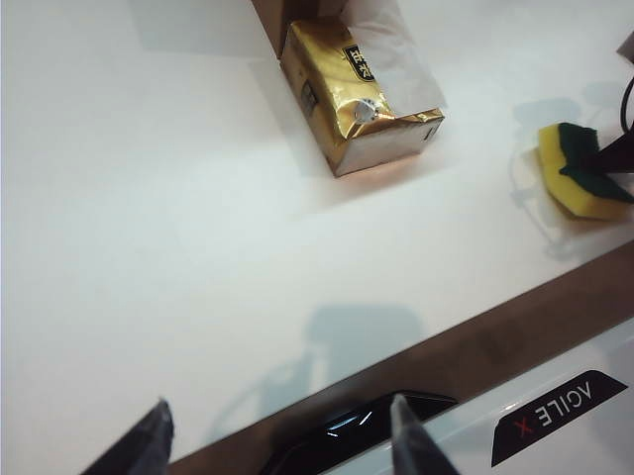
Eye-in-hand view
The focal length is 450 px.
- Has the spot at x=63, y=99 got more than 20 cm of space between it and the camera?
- yep
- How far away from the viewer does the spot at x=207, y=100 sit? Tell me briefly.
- Maybe 42.5 cm.
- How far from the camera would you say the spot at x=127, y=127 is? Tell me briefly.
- About 39.8 cm from the camera.
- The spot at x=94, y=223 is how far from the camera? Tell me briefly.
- Estimated at 36.0 cm.
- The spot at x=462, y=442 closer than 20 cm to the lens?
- nope
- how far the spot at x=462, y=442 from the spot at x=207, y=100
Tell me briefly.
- ~36.8 cm
